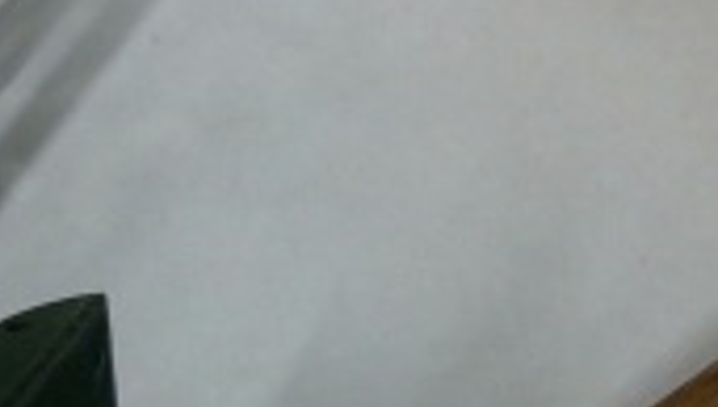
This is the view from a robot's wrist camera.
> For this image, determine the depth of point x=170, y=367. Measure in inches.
~5.5 in
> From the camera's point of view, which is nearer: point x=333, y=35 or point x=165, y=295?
point x=165, y=295
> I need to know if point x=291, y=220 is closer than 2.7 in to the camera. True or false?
false
